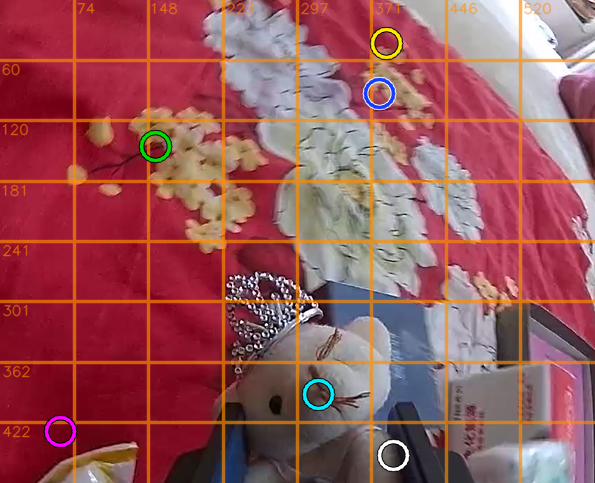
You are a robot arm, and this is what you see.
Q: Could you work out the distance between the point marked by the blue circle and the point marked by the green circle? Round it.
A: The actual distance between the point marked by the blue circle and the point marked by the green circle is close to 10 in.
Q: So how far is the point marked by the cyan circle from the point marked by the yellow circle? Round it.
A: The 3D distance between the point marked by the cyan circle and the point marked by the yellow circle comes to 18 in.
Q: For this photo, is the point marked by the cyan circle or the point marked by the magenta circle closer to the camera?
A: Between the point marked by the magenta circle and the point marked by the cyan circle, the nearer to the camera turns out to be the point marked by the cyan circle.
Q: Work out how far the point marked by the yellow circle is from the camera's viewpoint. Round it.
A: The estimated depth of the point marked by the yellow circle from the camera is 18 in.
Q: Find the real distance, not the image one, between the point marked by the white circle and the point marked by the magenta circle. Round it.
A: Measured point to point, the point marked by the white circle and the point marked by the magenta circle are 6 in apart.
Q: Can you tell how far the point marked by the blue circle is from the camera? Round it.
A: The z-distance from the camera to the point marked by the blue circle is 17 in.
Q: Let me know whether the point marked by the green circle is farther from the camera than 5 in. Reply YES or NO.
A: YES
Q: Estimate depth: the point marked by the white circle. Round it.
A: The point marked by the white circle lies at roughly 4 in from the camera.
